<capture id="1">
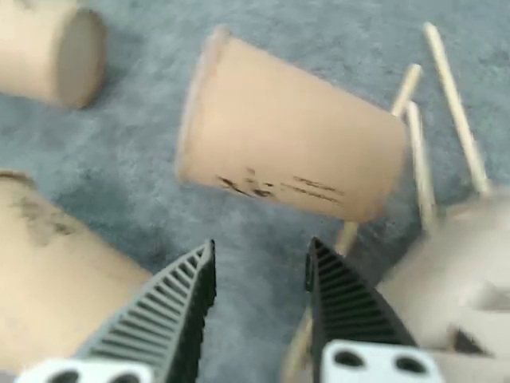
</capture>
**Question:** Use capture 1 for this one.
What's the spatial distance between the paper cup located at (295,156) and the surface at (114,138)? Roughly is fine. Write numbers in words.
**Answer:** Five inches.

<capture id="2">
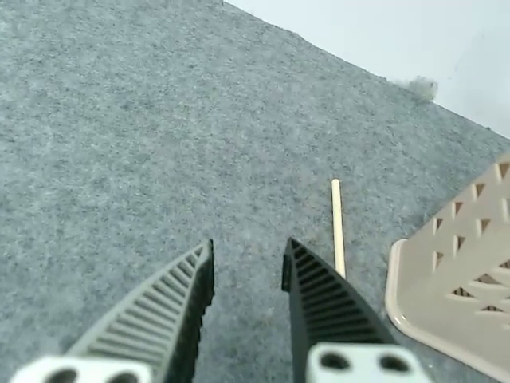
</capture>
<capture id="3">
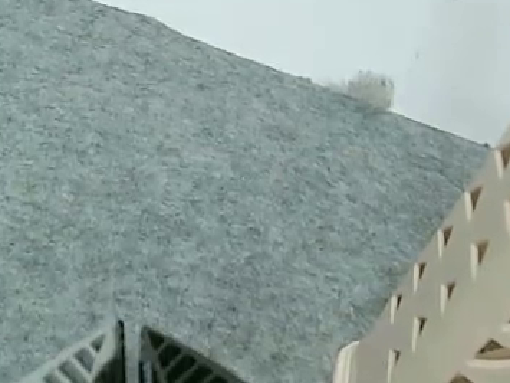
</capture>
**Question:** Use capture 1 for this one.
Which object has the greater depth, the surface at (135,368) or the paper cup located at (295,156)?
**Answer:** The paper cup located at (295,156).

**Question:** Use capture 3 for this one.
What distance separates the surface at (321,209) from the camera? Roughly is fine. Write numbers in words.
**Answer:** Thirteen inches.

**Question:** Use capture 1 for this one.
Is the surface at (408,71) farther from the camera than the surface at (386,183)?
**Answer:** Yes.

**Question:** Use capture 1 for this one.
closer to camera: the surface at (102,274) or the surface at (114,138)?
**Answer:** The surface at (102,274).

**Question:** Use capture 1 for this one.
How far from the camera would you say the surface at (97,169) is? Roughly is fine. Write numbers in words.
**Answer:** Eight inches.

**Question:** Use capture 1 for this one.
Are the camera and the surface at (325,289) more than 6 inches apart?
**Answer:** No.

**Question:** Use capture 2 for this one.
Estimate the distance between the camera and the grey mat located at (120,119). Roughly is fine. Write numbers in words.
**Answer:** Ten inches.

